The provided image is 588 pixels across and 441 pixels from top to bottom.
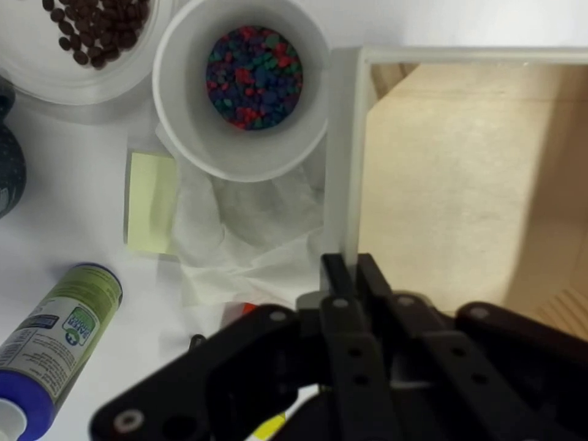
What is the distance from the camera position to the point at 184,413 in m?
0.09

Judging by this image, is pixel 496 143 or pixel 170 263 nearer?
pixel 496 143

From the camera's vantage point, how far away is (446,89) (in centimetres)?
20.0

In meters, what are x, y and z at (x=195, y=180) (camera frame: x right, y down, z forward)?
(-0.065, -0.026, 0.290)

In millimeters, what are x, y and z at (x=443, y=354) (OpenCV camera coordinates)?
(32, 29, 98)

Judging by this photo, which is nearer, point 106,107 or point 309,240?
point 106,107

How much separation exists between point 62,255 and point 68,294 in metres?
0.06

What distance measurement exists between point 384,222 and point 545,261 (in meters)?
0.09

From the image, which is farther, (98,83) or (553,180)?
(98,83)

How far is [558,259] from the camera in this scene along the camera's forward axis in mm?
238

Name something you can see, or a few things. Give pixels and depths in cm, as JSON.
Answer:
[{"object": "wooden box", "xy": [443, 196], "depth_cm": 22.0}, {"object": "spray bottle", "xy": [48, 346], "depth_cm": 25.3}]

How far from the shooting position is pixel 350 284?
0.467 feet

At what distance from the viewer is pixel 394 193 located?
217 mm

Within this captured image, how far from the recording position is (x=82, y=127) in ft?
1.02

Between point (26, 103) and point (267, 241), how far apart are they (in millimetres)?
193

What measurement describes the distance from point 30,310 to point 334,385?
0.35 metres

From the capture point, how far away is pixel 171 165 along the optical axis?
0.32 metres

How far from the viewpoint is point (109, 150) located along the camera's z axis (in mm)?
318
